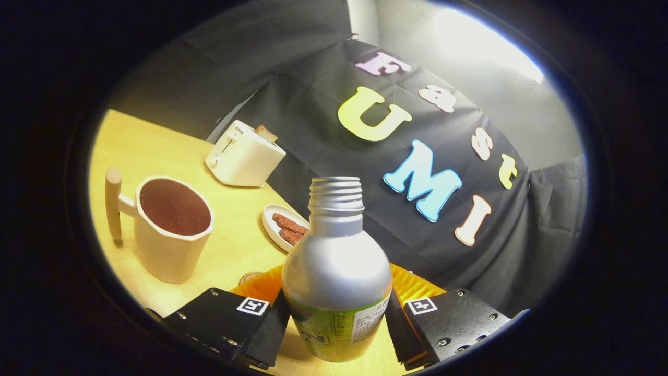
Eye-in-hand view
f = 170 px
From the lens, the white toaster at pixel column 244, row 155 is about 35 cm away.
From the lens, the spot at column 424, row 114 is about 70 cm away.
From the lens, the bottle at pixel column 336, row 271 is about 7 cm away.
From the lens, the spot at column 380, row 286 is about 8 cm away.
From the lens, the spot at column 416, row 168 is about 69 cm away.
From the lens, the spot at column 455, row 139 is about 69 cm away.
